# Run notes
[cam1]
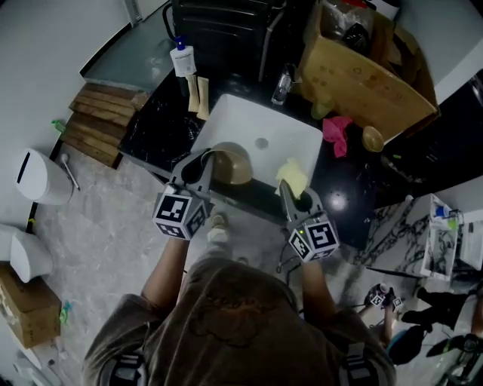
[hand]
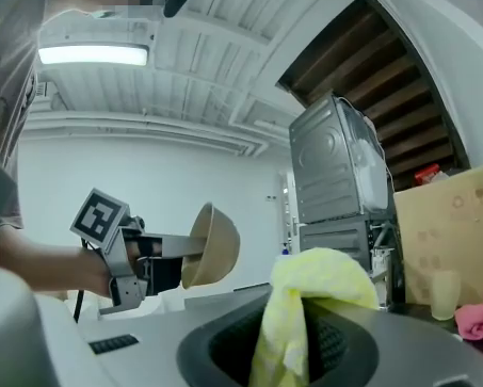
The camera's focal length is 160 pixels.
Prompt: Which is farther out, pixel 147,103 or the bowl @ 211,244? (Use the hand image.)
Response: pixel 147,103

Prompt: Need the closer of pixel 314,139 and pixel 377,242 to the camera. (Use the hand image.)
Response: pixel 377,242

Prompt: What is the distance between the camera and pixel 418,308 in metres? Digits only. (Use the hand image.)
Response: 0.18

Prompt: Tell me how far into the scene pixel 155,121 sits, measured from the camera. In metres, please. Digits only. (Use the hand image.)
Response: 1.94

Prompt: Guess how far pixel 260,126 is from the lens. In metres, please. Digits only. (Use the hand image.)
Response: 2.13

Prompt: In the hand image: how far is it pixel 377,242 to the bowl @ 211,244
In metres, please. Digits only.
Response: 0.77

